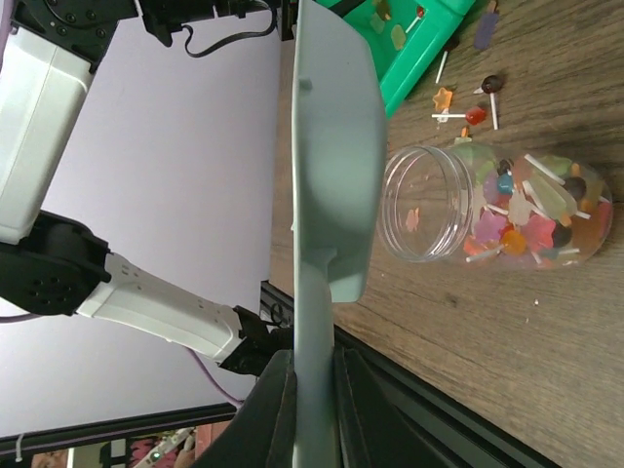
what depth is the spot at pixel 351,191 at
[1] 9.7 cm
[2] 18.9 cm
Answer: 1
Hey, which is nearer the camera, the spot at pixel 579,292 or the spot at pixel 417,92?
[1] the spot at pixel 579,292
[2] the spot at pixel 417,92
Answer: 1
How much is the distance from the spot at pixel 579,292 to the spot at pixel 367,202?
[1] 21.9 cm
[2] 91.6 cm
[3] 44.7 cm
[4] 187.4 cm
Answer: 1
By how much does the camera's distance to the spot at pixel 59,113 exceed its distance to the spot at pixel 367,202?
[1] 81.1 cm
[2] 20.7 cm
[3] 41.0 cm
Answer: 2
Looking at this photo, what's the depth of the spot at pixel 488,409?
[1] 13.8 cm
[2] 30.4 cm
Answer: 2
